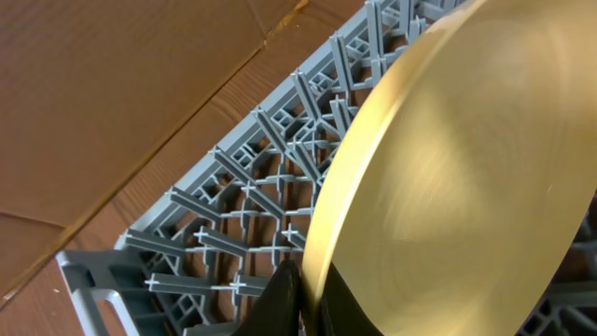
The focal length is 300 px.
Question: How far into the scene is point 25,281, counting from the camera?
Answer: Maybe 39 centimetres.

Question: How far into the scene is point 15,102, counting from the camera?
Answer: Maybe 28 centimetres.

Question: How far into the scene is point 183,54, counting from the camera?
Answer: Maybe 37 centimetres.

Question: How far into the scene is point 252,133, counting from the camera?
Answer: Maybe 36 centimetres.

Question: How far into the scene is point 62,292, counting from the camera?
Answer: Maybe 37 centimetres.

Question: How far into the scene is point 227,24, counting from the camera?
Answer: Maybe 39 centimetres.

